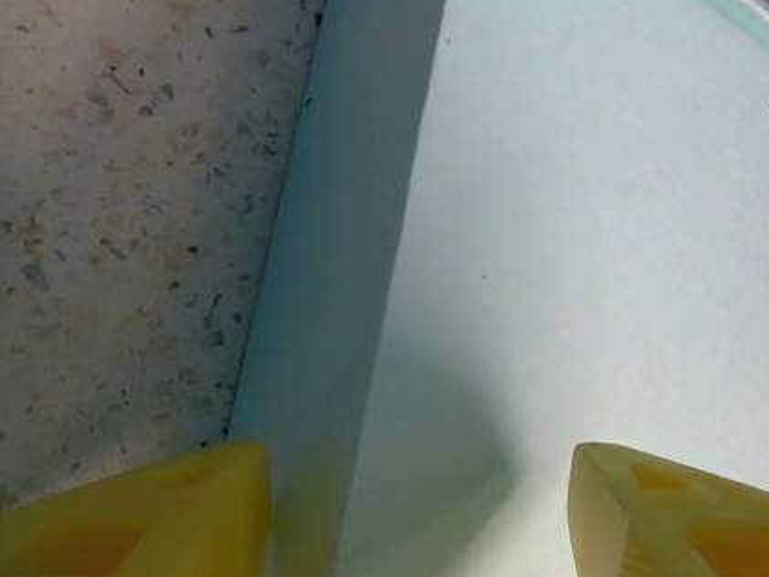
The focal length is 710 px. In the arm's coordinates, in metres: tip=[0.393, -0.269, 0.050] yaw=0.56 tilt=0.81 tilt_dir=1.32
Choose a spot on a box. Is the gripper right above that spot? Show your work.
Box: at (610, 183)
Spot straight below the gripper: (418, 477)
Offset right in the image ≈ 0.034 m
Offset up in the image ≈ 0.040 m
Image right, in the arm's axes = (cos(yaw), sin(yaw)) = (cos(0.56), sin(0.56)) = (0.847, 0.531)
Image up, in the arm's axes = (-sin(yaw), cos(yaw)) = (-0.531, 0.847)
Move = offset right × image right + offset up × image up = 0.034 × (0.847, 0.531) + 0.040 × (-0.531, 0.847) = (0.008, 0.052) m
New position = tip + move = (0.393, -0.269) + (0.008, 0.052) = (0.401, -0.217) m
Distance to move = √(0.008² + 0.052²) = 0.053 m
Lined up (within 0.02 m)? 0.053 ≥ 0.02, so no
